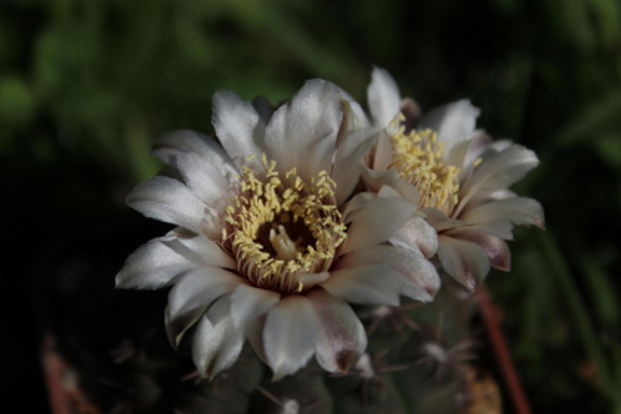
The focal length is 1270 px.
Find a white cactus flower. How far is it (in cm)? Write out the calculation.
Pixel: (277, 237)
Edge pixels: (155, 154), (428, 299)
Size in pixels = √((428 - 155)² + (299 - 154)²) = 309 px
Real size ≈ 4.8 cm
Depth = focal length · real size / size in pixels = 1270 · 4.8 / 309 = 19.7 cm
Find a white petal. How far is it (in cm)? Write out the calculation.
Pixel: (169, 260)
Edge pixels: (117, 274), (221, 249)
Size in pixels = √((221 - 117)² + (274 - 249)²) = 107 px
Real size ≈ 1.6 cm
Depth = focal length · real size / size in pixels = 1270 · 1.6 / 107 = 19.0 cm
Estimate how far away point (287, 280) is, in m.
0.20
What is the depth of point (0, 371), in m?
0.29
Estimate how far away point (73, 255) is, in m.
0.28
